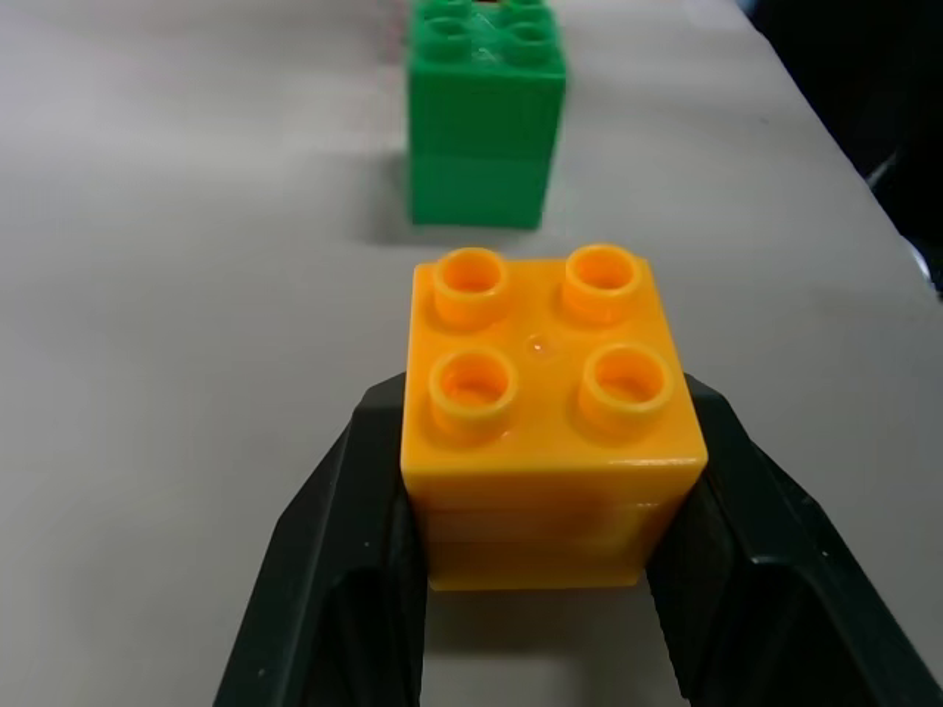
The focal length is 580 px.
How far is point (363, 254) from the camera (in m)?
0.129
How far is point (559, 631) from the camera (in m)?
0.076
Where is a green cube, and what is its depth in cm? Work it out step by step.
Position in the image: (486, 111)
Opposite edges: (407, 114), (560, 114)
Apparent size = 560 - 407 = 153 px
True size: about 3.1 cm
Distance = focal length * true size / apparent size = 580 * 3.1 / 153 = 11.8 cm
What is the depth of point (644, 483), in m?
0.066
